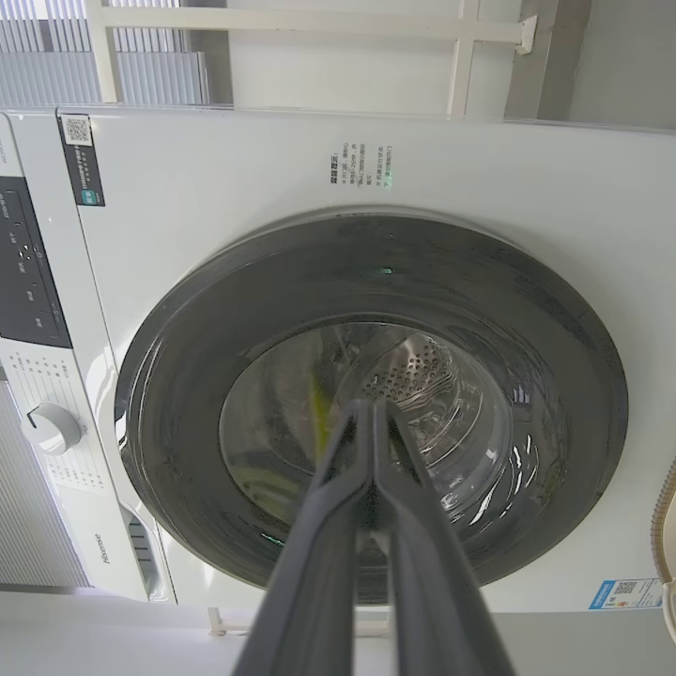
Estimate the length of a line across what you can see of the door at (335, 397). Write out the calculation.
Actual span ≈ 41.9 cm
Endpoints: (116, 400), (626, 394)
Apparent span = √((626 - 116)² + (400 - 394)²) = 510 px
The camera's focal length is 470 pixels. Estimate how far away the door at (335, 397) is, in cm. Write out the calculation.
Depth = focal length × actual span / apparent span = 470 × 41.9 / 510 = 38.6 cm
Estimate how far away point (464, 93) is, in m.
1.103
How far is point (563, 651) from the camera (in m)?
0.931
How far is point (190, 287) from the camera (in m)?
0.328
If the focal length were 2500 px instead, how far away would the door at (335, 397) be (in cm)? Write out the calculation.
Depth = focal length × actual span / apparent span = 2500 × 41.9 / 510 = 205.4 cm
